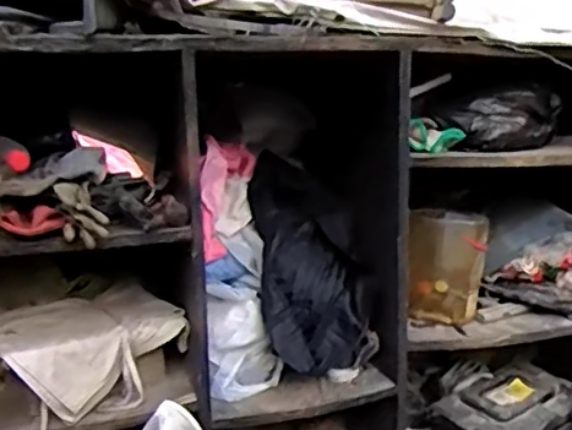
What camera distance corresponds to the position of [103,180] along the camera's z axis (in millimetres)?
1084

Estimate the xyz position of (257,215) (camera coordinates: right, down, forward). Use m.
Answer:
(-0.049, 0.002, 1.298)

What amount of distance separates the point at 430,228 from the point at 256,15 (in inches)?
19.29

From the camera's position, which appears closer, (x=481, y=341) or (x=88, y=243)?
(x=88, y=243)

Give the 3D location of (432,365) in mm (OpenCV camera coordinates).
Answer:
(325, 334, 1559)

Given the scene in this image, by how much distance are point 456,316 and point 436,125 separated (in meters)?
0.36

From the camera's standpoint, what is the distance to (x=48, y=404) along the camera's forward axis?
1.09 meters

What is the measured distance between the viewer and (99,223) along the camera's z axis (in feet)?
3.41

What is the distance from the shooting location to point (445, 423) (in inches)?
54.47

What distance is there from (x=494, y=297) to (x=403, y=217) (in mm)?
314

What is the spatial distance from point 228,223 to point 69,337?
36.7cm

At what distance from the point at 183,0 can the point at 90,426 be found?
0.65 metres

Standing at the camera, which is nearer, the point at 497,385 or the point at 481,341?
the point at 481,341

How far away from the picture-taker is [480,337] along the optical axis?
1281 millimetres

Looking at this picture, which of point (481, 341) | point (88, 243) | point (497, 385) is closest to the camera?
point (88, 243)

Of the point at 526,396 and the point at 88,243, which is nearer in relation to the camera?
the point at 88,243

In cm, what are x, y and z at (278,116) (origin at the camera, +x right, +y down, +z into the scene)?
(-1.3, -18.7, 140.0)

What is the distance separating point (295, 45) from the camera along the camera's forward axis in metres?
1.09

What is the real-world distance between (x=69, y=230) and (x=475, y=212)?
0.70 meters

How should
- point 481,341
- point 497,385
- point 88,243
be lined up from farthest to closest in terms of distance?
point 497,385
point 481,341
point 88,243

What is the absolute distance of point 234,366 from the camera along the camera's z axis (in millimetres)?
1257

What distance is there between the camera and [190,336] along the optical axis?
3.839 feet

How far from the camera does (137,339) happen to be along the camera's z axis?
1151 mm
